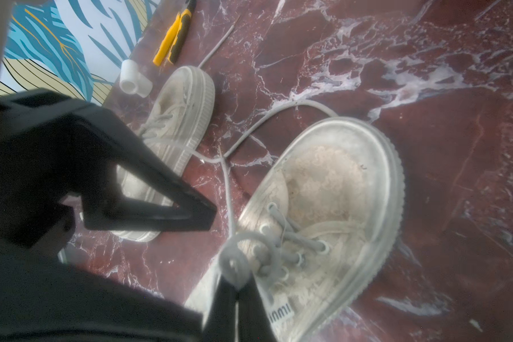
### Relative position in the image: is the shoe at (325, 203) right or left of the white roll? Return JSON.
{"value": "right"}

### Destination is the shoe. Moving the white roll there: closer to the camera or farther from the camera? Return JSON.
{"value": "closer"}

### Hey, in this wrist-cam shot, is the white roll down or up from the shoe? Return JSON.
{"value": "up"}

